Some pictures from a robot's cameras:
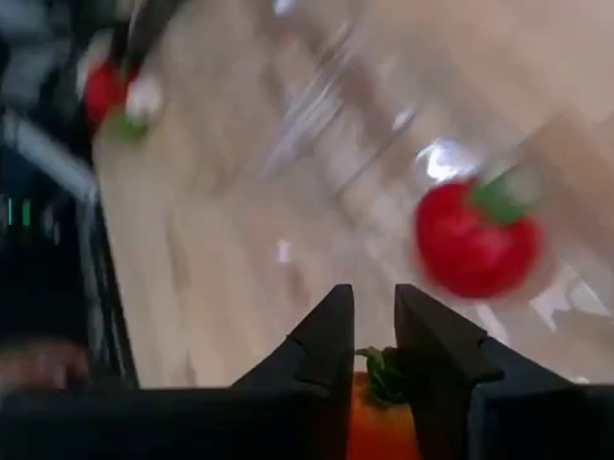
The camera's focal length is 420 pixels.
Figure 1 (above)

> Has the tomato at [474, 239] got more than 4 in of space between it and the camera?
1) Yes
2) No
1) Yes
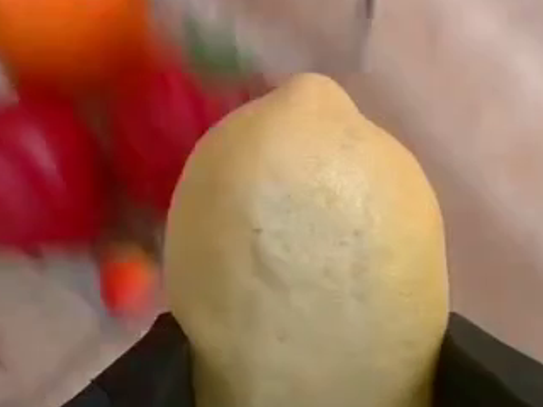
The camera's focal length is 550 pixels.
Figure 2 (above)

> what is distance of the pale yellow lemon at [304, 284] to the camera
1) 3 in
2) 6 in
1) 3 in
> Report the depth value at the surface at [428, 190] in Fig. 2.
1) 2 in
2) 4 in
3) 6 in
2) 4 in
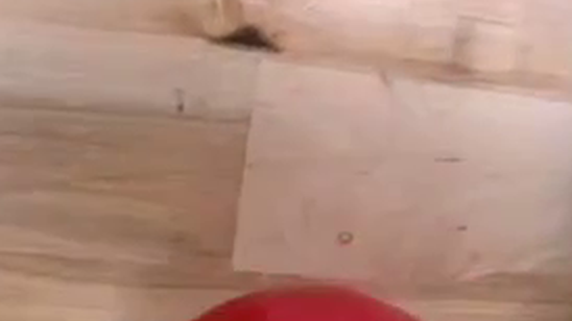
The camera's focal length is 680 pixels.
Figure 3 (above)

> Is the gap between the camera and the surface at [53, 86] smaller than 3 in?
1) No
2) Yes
1) No
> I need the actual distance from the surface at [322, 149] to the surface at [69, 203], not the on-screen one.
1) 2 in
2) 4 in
1) 2 in
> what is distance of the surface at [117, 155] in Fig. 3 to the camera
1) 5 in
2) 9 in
1) 5 in
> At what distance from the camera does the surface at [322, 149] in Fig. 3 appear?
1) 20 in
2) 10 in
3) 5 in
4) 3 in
3) 5 in
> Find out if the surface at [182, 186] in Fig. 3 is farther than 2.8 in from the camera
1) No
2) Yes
2) Yes
